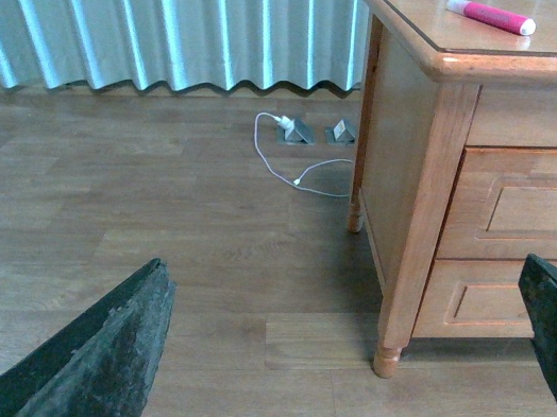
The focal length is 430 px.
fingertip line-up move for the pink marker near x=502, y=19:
200 mm to the right and 6 mm up.
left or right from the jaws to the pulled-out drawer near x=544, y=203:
Right.
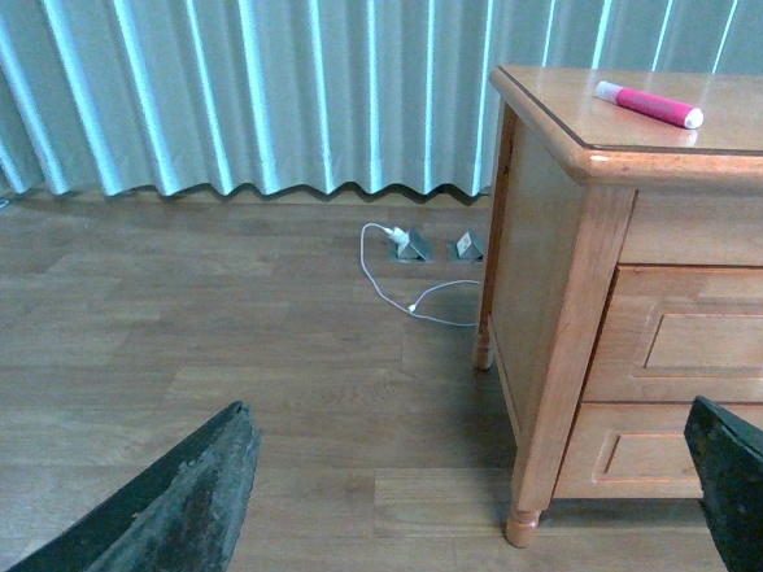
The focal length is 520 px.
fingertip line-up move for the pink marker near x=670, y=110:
202 mm to the right and 6 mm up.
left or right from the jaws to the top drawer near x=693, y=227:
Right.
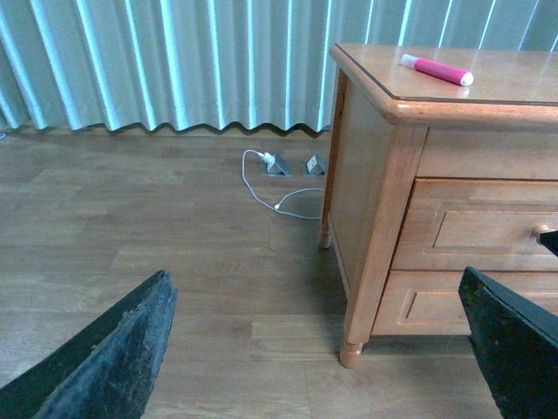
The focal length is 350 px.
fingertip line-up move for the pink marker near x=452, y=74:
203 mm to the right and 7 mm up.
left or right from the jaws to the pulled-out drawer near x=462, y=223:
Right.
